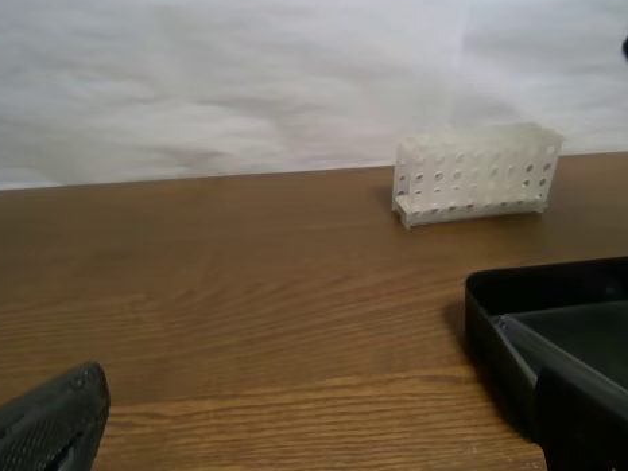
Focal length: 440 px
Query: Are the gripper fingertips closer than 47 centimetres to the black tray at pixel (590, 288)? (Y/N)
Result: Y.
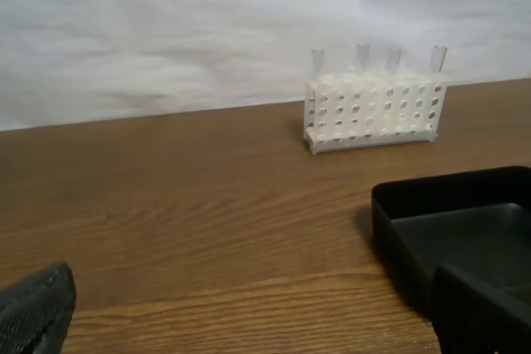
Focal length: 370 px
Query: Are the gripper fingertips closer than 90 centimetres to the black tray at pixel (497, 223)? (Y/N)
Result: Y.
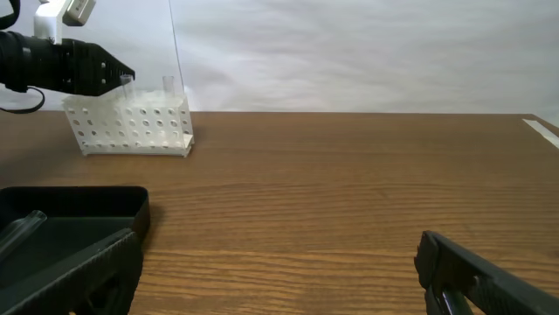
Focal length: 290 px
Query: Are the gripper fingertips closer than 20 centimetres to the test tube at pixel (127, 79)? (Y/N)
Result: N.
